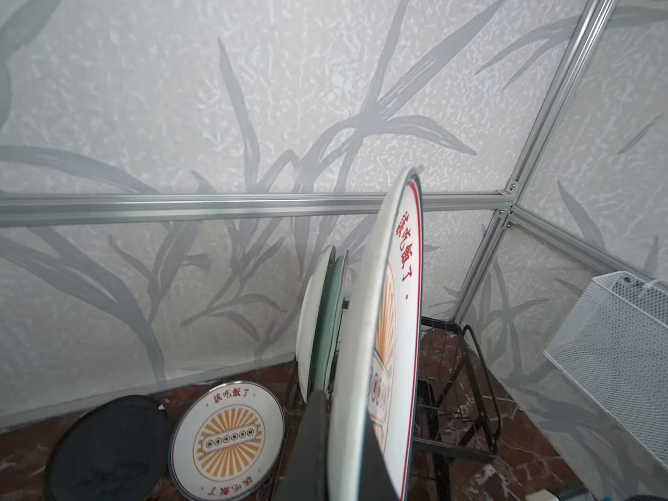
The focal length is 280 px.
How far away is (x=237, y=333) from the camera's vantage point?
0.64 m

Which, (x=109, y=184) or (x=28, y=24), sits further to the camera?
(x=109, y=184)

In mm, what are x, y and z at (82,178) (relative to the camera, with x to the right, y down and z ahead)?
(-348, -94, 400)

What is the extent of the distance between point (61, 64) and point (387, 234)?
0.46 m

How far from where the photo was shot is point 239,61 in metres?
0.39

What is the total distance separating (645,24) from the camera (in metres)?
0.46

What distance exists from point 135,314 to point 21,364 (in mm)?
194

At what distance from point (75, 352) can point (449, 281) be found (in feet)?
2.83

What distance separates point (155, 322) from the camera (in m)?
0.55

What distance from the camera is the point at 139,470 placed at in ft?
1.55

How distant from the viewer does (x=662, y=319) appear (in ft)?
1.44

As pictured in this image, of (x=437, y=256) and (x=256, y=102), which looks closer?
(x=256, y=102)

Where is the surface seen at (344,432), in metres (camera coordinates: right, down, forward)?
(0.003, 0.041, 0.068)

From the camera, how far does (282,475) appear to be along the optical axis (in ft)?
1.64

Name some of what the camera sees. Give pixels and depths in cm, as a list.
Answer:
- pale green plate [330,312]: 30.5 cm

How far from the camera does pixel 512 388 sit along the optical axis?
0.74 metres

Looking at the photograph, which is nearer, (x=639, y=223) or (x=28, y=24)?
(x=28, y=24)

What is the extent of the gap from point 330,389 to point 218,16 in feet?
1.46
